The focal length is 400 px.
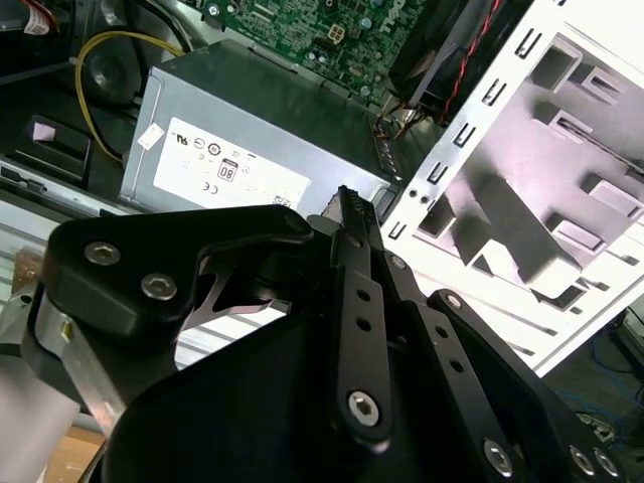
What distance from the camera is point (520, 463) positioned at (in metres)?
0.067

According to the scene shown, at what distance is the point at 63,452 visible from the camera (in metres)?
0.849

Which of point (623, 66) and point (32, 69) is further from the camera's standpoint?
point (623, 66)

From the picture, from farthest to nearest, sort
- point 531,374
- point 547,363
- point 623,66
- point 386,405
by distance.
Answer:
point 547,363 > point 623,66 > point 531,374 > point 386,405

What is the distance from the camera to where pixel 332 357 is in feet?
0.239

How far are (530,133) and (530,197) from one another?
0.212 ft

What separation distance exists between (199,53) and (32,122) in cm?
10.1

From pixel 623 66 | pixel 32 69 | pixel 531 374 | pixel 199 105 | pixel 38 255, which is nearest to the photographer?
pixel 531 374

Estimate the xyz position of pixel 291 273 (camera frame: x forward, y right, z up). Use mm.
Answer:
(113, -8, -10)

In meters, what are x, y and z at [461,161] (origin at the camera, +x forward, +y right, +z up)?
(0.193, 0.068, 0.037)

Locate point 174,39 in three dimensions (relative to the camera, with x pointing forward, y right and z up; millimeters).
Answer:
(314, -116, 158)

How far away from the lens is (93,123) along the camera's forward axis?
28.4cm

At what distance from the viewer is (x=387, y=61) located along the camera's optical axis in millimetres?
313

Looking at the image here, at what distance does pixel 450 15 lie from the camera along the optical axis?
19.8 cm

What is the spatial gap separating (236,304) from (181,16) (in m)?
0.292

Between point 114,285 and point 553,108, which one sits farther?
point 553,108

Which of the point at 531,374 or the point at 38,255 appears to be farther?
the point at 38,255

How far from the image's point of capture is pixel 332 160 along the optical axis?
0.691ft

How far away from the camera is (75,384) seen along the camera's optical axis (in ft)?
0.251

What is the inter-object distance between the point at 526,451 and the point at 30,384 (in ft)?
1.497

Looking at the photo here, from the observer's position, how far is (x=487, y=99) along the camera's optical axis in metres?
0.177

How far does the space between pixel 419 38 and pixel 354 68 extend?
77 mm

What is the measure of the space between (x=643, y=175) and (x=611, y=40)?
0.122m
